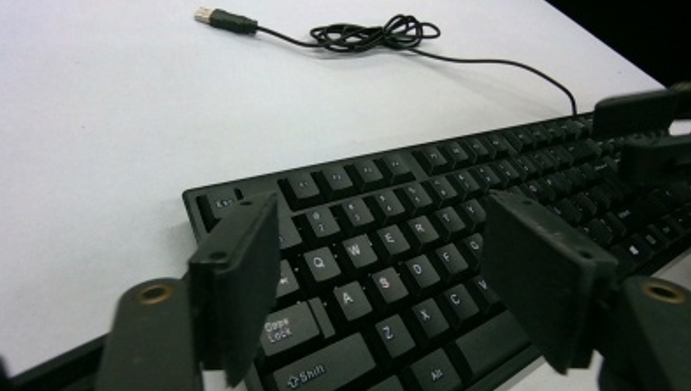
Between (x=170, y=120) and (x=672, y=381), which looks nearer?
(x=672, y=381)

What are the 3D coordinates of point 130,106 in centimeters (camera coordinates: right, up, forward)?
(-12.1, 5.0, 21.4)

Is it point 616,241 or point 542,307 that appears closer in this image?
point 542,307

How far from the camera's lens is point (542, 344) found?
78 mm

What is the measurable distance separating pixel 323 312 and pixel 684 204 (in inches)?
11.92

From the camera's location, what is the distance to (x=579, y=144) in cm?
28.4

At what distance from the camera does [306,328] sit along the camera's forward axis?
14.2 centimetres

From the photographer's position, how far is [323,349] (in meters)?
0.139

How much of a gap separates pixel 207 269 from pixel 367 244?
109 mm

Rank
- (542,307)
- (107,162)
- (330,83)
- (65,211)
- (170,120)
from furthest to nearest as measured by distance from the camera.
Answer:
(330,83) > (170,120) > (107,162) > (65,211) > (542,307)

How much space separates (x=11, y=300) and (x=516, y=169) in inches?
10.17

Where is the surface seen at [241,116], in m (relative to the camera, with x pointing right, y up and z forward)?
(-0.064, 0.049, 0.234)

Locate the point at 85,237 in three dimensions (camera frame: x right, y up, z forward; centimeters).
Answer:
(-10.9, -1.8, 16.0)

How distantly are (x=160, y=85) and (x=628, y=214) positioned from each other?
31.2 centimetres

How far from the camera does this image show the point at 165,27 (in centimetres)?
27.1

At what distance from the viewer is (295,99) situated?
10.25 inches

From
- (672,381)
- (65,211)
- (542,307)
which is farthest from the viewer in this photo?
(65,211)

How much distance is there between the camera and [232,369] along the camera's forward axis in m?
0.072

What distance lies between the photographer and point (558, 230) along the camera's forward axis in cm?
7.8

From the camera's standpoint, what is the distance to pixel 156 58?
0.247m

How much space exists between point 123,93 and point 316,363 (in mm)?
186

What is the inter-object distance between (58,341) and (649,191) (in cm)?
36.1

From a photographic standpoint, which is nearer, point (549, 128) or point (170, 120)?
point (170, 120)
